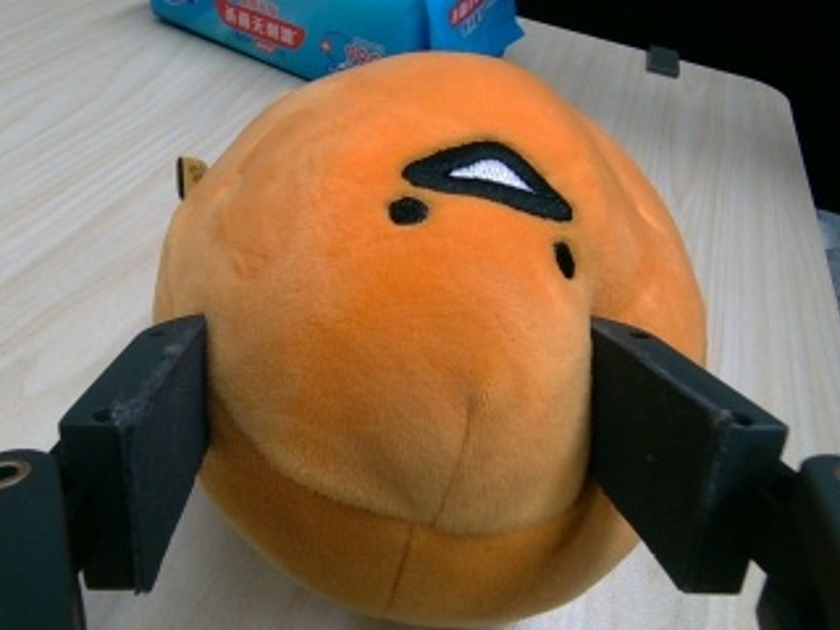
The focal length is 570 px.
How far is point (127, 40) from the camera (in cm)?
34.0
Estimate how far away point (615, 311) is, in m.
0.09
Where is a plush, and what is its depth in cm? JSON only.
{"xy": [421, 219], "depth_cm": 8.0}
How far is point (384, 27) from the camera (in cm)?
27.8
